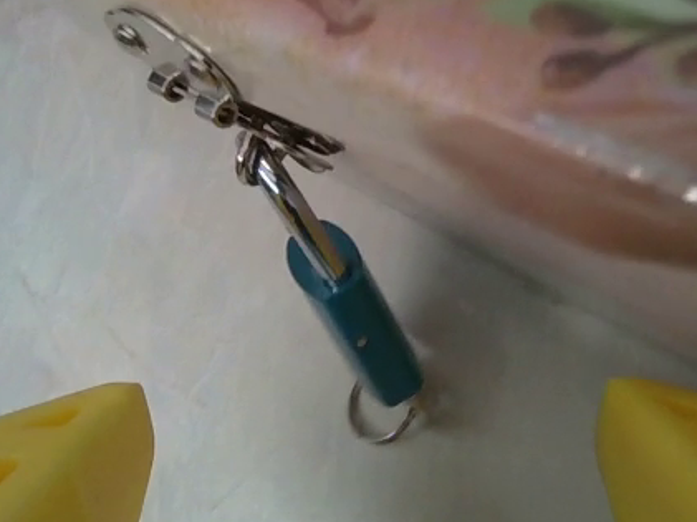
Q1. Against the small blue padlock at column 353, row 317, is the clasp at column 273, row 138 down or up in the picture?
[a] down
[b] up
A1. b

Q2. In the frame, are the jaws right or left of the clasp at column 273, row 138?
[a] right
[b] left
A2. a

